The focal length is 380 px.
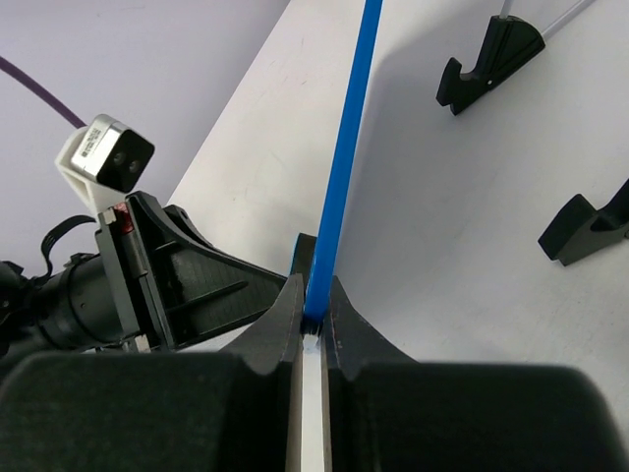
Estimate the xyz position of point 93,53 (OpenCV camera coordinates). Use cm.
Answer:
(-37.7, -31.9, 64.6)

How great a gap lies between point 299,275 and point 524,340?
12.7 cm

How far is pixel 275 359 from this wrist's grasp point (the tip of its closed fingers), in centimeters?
7.7

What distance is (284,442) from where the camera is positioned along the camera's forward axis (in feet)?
0.21

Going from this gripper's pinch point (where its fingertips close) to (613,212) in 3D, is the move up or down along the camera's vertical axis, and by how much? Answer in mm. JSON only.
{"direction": "up", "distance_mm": 30}

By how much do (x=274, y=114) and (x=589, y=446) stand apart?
55.3cm

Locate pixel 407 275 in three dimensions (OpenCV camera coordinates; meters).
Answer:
(0.062, 0.024, 0.261)

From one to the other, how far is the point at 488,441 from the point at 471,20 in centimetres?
38.3

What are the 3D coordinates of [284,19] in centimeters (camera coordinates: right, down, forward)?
(-5.7, -41.1, 70.5)

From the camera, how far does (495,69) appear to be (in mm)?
267

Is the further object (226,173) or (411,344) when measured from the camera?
(226,173)

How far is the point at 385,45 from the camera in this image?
0.41 meters

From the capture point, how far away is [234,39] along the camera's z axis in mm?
757

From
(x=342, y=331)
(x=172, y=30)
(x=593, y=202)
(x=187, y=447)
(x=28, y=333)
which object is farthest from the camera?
(x=172, y=30)

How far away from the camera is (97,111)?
0.67 m

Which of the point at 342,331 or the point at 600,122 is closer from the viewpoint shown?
the point at 342,331

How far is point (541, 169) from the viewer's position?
0.23 meters

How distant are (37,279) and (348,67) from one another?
37.4cm

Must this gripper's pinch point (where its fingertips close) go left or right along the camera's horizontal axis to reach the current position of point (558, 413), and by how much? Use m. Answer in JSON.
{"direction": "right", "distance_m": 0.021}

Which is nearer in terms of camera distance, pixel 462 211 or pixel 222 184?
pixel 462 211

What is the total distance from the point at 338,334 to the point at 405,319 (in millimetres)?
169

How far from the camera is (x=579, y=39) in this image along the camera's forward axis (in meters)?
0.24

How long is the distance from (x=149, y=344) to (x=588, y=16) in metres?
0.34

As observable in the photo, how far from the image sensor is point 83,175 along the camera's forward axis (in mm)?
246

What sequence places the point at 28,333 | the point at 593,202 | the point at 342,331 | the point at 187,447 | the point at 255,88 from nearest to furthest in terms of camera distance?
the point at 187,447, the point at 342,331, the point at 593,202, the point at 28,333, the point at 255,88

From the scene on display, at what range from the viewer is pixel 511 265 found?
214mm

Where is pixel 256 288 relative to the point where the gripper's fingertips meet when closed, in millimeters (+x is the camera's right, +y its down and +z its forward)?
(-34, 11, 82)
